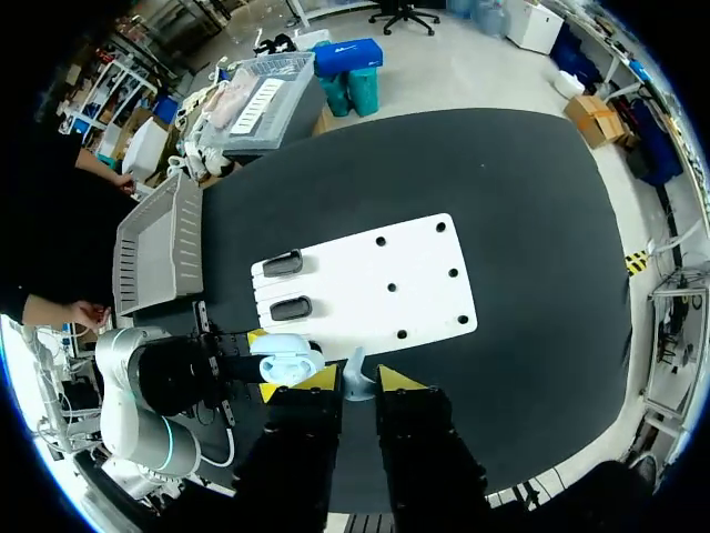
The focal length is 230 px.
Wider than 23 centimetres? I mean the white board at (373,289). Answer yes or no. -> No.
